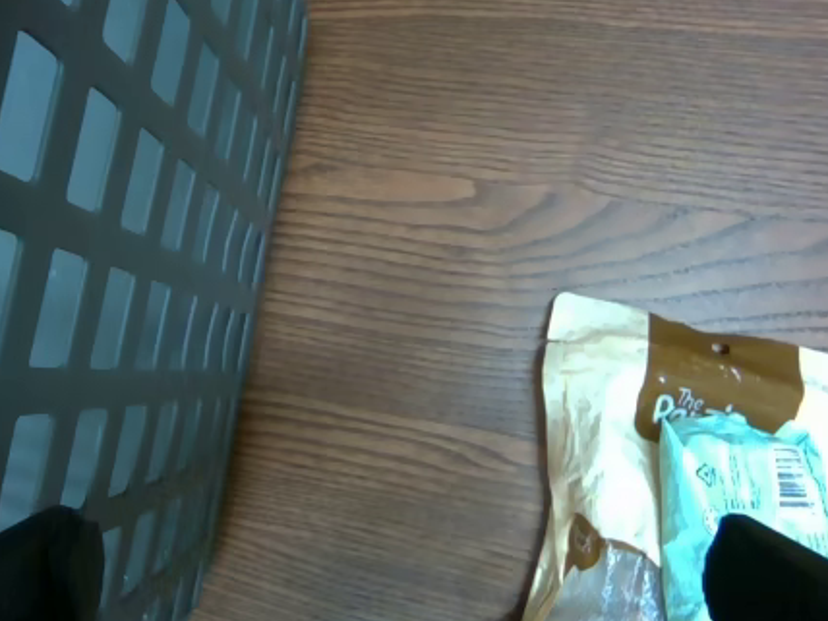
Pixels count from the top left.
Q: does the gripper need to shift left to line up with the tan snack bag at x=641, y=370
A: no
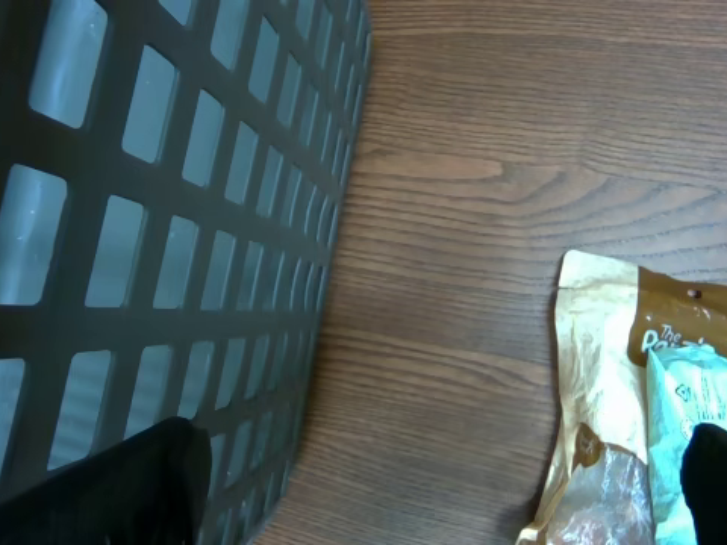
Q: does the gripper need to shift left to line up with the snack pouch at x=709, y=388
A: no
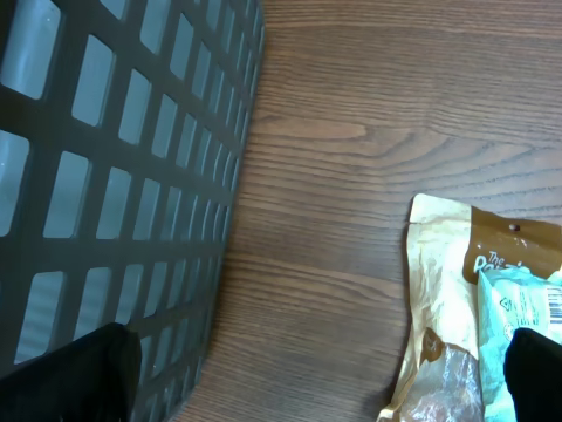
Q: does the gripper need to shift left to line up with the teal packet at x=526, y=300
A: no
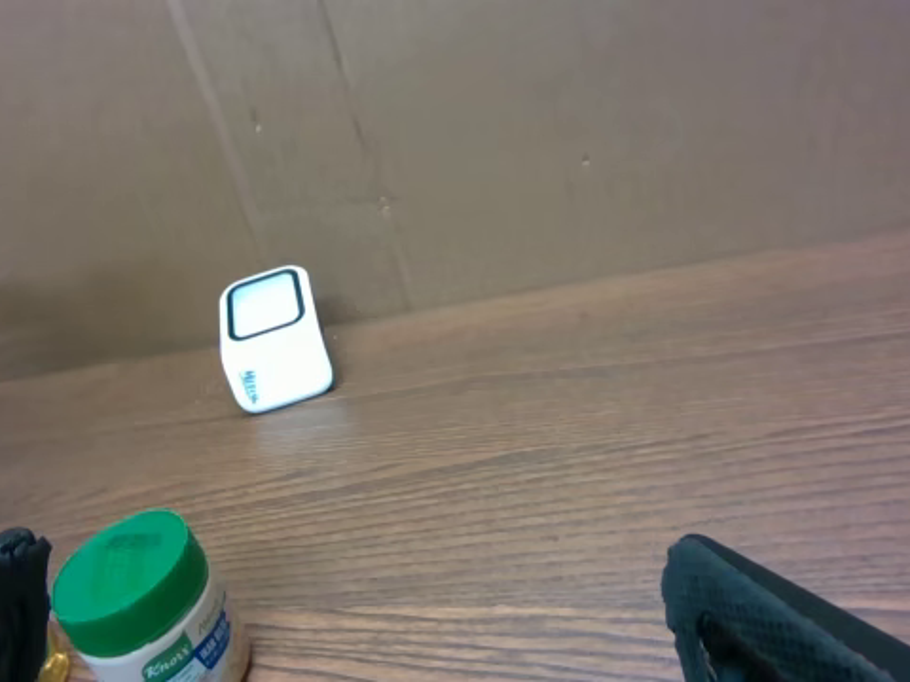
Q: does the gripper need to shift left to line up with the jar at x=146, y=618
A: yes
